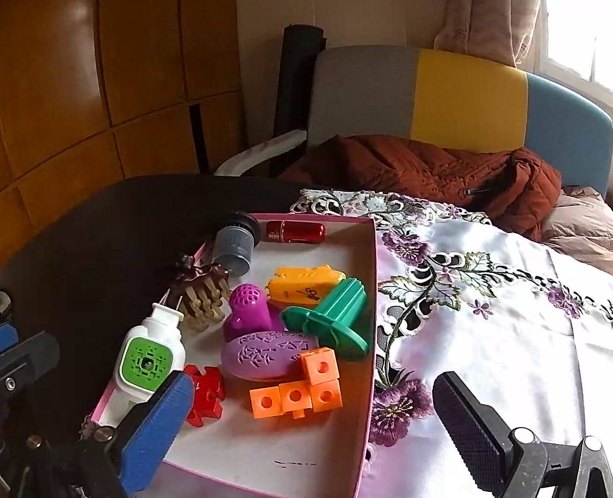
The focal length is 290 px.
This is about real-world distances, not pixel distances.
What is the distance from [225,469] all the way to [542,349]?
0.985 feet

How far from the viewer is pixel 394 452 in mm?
147

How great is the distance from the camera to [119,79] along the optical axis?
0.708m

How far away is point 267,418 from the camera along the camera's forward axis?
0.172 metres

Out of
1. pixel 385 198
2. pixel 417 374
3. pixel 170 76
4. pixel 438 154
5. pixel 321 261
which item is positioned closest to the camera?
pixel 417 374

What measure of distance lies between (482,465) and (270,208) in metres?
0.426

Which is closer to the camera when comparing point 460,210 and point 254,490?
point 254,490

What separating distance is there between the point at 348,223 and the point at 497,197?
43.4 cm

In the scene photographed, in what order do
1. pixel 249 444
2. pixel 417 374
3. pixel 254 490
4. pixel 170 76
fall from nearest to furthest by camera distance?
pixel 254 490 → pixel 249 444 → pixel 417 374 → pixel 170 76

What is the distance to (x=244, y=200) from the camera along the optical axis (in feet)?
1.563

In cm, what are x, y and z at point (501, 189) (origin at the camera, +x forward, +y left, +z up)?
(54.3, -44.1, 15.3)

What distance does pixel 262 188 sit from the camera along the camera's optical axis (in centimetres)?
51.6

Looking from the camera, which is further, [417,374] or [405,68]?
[405,68]

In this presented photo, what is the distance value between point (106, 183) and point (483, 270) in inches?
41.54

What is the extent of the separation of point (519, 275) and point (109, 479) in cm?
40.4

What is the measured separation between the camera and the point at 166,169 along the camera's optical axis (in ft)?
3.404

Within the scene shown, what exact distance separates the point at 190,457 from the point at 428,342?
0.209 metres

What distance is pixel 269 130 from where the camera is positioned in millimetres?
1389

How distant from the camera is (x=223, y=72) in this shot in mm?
1156

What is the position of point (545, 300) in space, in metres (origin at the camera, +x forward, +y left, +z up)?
(0.256, -0.288, -0.050)

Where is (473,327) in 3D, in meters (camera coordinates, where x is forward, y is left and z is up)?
(0.229, -0.156, -0.068)

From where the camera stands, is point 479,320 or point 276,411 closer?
point 276,411

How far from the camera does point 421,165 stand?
2.242 feet
